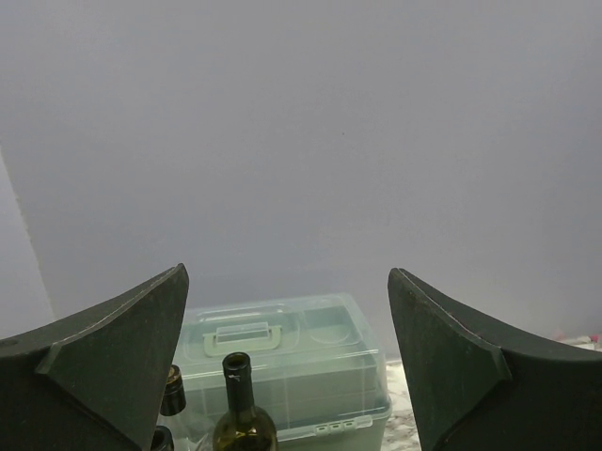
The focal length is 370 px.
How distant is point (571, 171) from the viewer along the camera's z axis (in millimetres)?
737

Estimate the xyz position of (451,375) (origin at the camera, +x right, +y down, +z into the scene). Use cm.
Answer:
(3.6, 3.5, 8.9)

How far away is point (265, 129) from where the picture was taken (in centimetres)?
63.8

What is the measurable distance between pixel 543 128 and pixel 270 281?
1.985 ft

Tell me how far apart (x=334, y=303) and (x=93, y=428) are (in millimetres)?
587

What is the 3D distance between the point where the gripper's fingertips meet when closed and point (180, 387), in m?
0.31

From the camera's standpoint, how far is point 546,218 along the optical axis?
30.06 inches

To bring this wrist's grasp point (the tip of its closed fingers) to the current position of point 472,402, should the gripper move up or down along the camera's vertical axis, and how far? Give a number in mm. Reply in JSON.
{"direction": "down", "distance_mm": 18}

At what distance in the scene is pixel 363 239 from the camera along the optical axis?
0.73 m

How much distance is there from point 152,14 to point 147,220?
33.4cm

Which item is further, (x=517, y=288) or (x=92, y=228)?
(x=517, y=288)

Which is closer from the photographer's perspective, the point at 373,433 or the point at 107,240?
the point at 373,433

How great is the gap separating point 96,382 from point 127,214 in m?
0.63

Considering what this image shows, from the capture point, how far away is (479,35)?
2.078 ft

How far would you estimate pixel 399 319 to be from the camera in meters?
0.13

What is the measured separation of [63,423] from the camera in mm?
71

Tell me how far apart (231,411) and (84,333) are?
362mm

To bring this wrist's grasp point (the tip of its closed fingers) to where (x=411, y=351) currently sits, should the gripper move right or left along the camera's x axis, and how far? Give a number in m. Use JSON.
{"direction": "right", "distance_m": 0.042}

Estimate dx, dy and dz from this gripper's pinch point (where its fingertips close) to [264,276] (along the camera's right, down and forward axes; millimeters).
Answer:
(-71, 72, 576)

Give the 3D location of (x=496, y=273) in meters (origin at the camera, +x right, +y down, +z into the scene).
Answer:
(0.414, 0.094, 0.790)

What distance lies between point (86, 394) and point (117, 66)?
0.63 meters

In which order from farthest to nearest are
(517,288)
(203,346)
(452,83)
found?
(517,288)
(452,83)
(203,346)

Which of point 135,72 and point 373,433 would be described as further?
point 135,72

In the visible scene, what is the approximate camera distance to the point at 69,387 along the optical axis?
72 mm

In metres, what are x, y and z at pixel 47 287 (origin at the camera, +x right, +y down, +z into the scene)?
(-0.475, 0.105, 0.675)

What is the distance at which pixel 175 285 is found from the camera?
0.438 ft

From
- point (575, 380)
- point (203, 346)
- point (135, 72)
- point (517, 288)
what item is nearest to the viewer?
point (575, 380)
